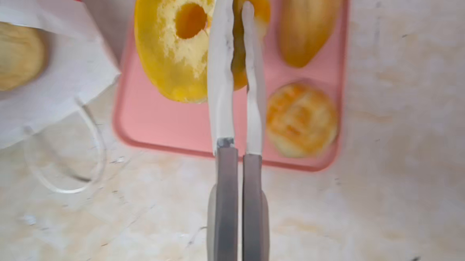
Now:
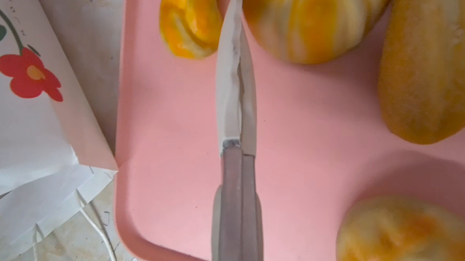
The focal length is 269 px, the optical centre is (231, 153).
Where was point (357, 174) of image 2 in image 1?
[272, 87]
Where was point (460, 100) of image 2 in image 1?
[310, 36]
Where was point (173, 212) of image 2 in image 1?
[158, 118]
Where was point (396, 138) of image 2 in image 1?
[289, 68]
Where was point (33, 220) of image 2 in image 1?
[19, 139]
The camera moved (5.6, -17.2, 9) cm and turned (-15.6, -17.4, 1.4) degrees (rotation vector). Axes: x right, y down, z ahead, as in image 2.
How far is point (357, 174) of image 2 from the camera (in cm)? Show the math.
Match in image 1: (272, 87)
Lens distortion: small
Without the rotation = (272, 87) rotated by (15.6, 17.4, -1.4) degrees = (371, -14)
Shift in y = -14 − 174 = -188 px
Pixels from centre = -14 − 153 = -167 px
Depth = (focal length × move down − pixels from centre × move ahead) ÷ shift = (269 × (-17.2) − (-167) × 9) ÷ (-188) = (-4626.8 − (-1503)) ÷ (-188) = -3123.8 ÷ (-188) = 16.6 cm
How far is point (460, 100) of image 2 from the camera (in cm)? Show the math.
Match in image 1: (310, 36)
Lens distortion: small, but non-square pixels can throw off triangulation
Depth by eye ≈ 12.5 cm
